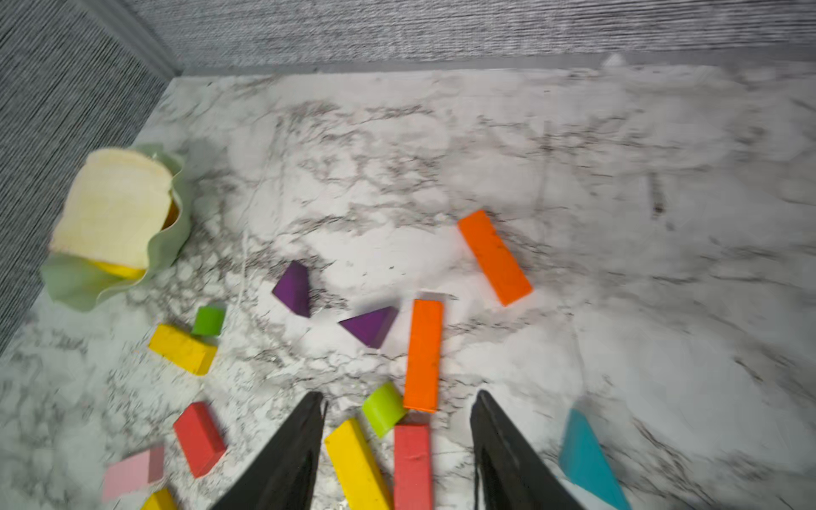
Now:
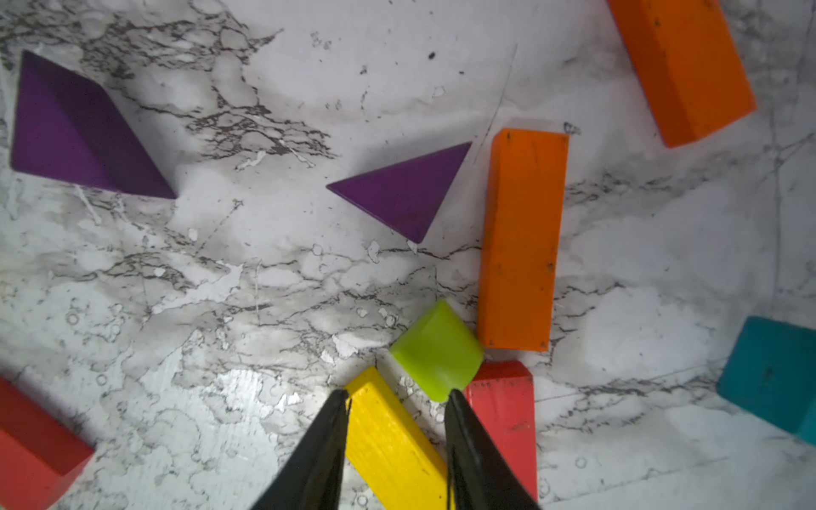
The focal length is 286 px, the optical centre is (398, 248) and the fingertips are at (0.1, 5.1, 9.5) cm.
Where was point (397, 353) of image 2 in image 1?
[362, 405]
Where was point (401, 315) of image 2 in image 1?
[370, 389]
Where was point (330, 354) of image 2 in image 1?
[335, 408]
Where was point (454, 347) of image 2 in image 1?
[386, 403]
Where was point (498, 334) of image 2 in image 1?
[410, 400]
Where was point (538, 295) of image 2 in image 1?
[429, 379]
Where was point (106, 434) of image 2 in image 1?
[233, 440]
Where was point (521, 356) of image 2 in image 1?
[431, 421]
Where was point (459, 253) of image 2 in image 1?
[400, 357]
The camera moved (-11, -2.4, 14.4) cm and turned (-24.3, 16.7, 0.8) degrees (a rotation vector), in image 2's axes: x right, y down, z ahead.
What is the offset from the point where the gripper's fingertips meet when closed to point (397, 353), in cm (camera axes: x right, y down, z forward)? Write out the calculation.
Same point in image 1: (362, 405)
Lens distortion: small
Without the rotation = (362, 405) rotated by (24.3, -16.7, -0.8) degrees = (282, 277)
Shift in x = 282 - 397 = -115 px
Pixels from centre = 282 - 398 = -116 px
Depth = (focal length * move right - pixels from centre * move ahead) / shift = (286 * (-11) - (-116) * 14.4) / (-115) = (-3146 - (-1670.4)) / (-115) = -1475.6 / (-115) = 12.8 cm
Right of the camera ~ 0.0 cm
Down from the camera ~ 4.4 cm
Offset = (right, down, depth) - fingertips = (0.0, 4.4, 12.8) - (0.1, 5.1, 9.5) = (-0.1, -0.7, 3.3) cm
Between the fingers? no
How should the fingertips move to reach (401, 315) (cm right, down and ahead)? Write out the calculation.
Same point in image 1: (370, 389)
Lens distortion: small
Without the rotation = (370, 389) rotated by (24.3, -16.7, -0.8) degrees = (289, 263)
Shift in x = 289 - 401 = -112 px
Pixels from centre = 289 - 398 = -109 px
Depth = (focal length * move right - pixels from centre * move ahead) / shift = (286 * (-11) - (-109) * 14.4) / (-112) = (-3146 - (-1569.6)) / (-112) = -1576.4 / (-112) = 14.1 cm
Right of the camera ~ 0.2 cm
Down from the camera ~ 3.1 cm
Offset = (right, down, depth) - fingertips = (0.2, 3.1, 14.1) - (0.1, 5.1, 9.5) = (0.1, -2.0, 4.6) cm
Between the fingers? no
